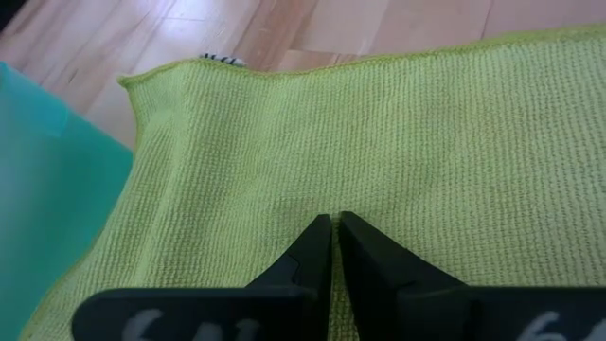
The distance from the camera to pixel (532, 235) is 8.7 centimetres.
Pixel (337, 101) has a depth from the camera of 12.1 centimetres.
The range from the camera to pixel (498, 266) is 8.7 centimetres.
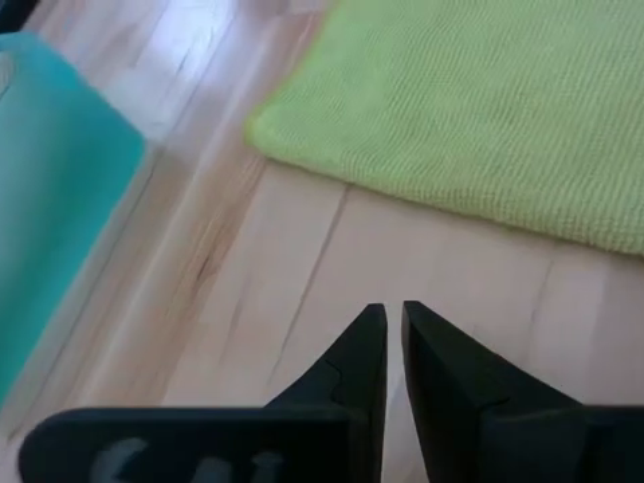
The distance from the camera to pixel (616, 354) is 10.0 centimetres.
Pixel (589, 301) has a depth from the camera of 10.7 centimetres.
The range from the camera to pixel (345, 222) is 15.7 centimetres.
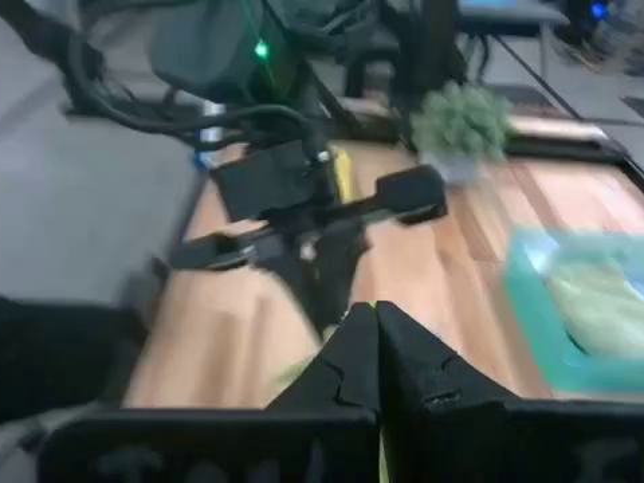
The distance from the camera to pixel (310, 184) is 27.7 centimetres.
Pixel (281, 369) has a depth from the camera of 41.9 centimetres.
The range from the camera to pixel (4, 171) is 200.6 centimetres.
